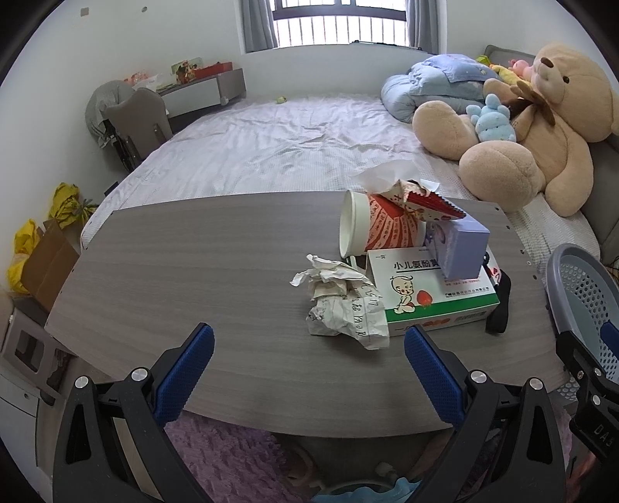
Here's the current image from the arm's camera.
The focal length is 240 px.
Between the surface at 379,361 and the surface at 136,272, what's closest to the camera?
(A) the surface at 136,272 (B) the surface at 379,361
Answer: B
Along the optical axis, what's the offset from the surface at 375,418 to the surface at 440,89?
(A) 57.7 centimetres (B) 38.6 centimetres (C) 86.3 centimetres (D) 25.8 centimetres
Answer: A
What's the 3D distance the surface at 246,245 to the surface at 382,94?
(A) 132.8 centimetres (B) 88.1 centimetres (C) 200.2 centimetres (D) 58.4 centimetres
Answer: A
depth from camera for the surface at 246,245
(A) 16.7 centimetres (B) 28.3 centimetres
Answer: B
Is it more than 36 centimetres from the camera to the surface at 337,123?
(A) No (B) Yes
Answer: B
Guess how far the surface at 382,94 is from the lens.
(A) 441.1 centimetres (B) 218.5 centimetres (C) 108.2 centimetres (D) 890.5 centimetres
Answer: C
